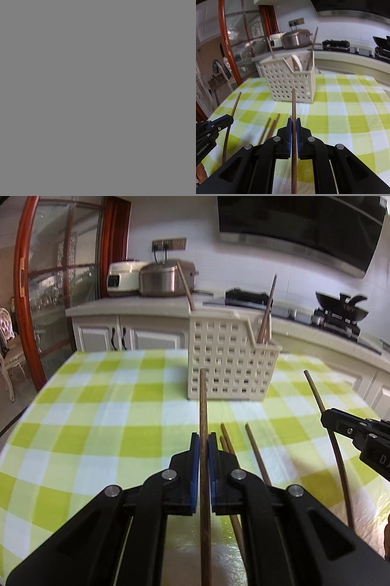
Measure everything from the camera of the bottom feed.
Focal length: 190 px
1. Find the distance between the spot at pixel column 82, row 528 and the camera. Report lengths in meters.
About 0.042 m.
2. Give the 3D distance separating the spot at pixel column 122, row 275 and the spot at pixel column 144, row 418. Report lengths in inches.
About 38.1 in.
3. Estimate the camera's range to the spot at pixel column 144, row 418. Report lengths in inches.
About 10.9 in.
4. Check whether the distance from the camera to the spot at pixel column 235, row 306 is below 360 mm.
No.
